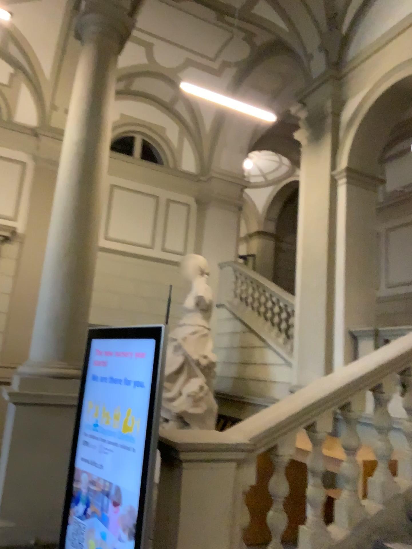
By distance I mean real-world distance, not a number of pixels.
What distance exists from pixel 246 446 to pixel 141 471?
629mm

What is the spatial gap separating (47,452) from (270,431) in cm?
261

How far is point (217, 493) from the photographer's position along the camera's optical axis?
232cm

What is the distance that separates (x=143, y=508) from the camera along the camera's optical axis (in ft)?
6.59

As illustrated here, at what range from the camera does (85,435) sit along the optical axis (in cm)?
251

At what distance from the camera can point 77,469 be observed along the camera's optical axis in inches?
98.6

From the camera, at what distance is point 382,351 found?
3094 millimetres

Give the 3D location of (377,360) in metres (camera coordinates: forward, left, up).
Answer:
(3.02, -1.11, -0.57)

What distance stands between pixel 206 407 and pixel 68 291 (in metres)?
2.61

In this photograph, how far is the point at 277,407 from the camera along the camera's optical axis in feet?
8.59

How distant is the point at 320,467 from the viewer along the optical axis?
275 centimetres

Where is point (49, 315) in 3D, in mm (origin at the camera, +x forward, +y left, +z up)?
(4566, 1556, -418)

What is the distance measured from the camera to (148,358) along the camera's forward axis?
2.19 metres

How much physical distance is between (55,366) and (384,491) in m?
3.03

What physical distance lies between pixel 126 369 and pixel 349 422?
1489 millimetres

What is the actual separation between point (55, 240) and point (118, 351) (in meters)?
2.67

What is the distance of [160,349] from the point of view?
2162mm

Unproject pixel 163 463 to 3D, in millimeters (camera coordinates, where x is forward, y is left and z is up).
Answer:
(2293, 217, -944)
